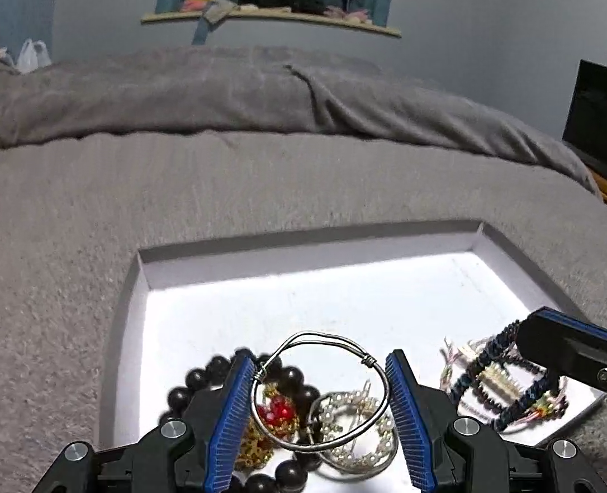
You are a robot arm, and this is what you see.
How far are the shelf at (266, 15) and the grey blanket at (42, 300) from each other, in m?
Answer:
Straight line: 2.096 m.
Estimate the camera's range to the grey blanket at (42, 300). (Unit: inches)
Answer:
Depth: 8.3 in.
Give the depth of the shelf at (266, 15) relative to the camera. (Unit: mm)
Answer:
About 1735 mm.
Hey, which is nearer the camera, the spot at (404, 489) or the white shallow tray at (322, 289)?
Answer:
That's the spot at (404, 489).
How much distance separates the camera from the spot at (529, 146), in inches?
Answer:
The spot at (529, 146) sits about 25.0 in away.
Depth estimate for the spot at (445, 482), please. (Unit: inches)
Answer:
2.2 in, roughly.
